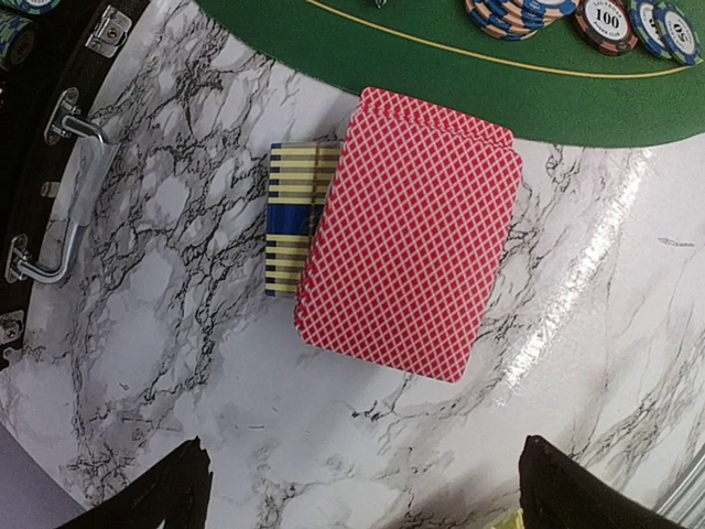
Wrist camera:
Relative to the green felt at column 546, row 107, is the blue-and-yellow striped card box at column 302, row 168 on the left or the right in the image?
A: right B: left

B

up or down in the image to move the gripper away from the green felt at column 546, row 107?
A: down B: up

A

